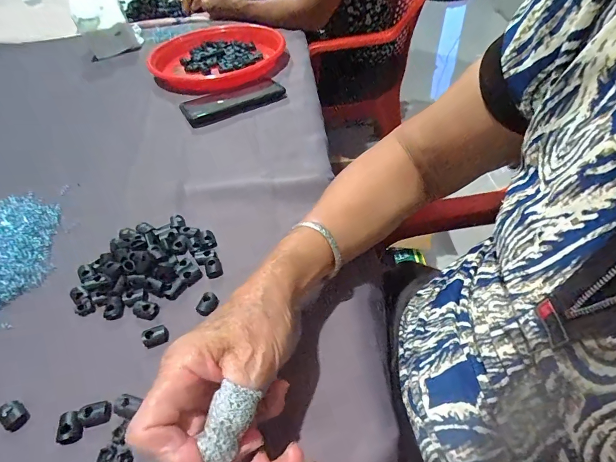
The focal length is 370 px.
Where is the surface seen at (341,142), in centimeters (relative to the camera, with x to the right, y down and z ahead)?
(9.4, -25.1, 103.9)

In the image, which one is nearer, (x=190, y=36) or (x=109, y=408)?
(x=109, y=408)

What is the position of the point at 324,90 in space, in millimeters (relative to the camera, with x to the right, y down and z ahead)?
(39, -345, 903)

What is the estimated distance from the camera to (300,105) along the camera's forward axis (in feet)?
1.900

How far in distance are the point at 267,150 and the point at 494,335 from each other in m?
0.362

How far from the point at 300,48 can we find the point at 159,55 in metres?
0.277

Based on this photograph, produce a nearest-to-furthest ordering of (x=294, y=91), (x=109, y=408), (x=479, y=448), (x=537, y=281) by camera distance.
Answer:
(x=537, y=281)
(x=479, y=448)
(x=109, y=408)
(x=294, y=91)

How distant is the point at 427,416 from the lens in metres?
0.273

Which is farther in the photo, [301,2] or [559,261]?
[301,2]

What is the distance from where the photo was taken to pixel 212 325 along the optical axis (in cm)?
22.2

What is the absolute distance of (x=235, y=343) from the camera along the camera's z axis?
215 mm

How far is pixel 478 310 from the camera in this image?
267mm

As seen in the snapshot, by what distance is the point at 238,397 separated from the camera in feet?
0.657

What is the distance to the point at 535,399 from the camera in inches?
8.39

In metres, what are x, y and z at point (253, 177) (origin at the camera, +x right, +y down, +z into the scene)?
(-0.068, -0.067, 0.458)

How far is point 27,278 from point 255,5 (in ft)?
2.423

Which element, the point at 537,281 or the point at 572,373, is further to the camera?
the point at 537,281

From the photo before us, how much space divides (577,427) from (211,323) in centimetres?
20.0

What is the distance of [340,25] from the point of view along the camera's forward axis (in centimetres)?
82.3

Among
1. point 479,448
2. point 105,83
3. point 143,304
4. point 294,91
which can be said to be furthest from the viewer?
point 105,83

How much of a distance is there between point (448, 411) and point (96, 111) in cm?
83.9

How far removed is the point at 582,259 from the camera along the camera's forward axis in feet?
0.620

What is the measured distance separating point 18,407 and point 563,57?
44.8 cm
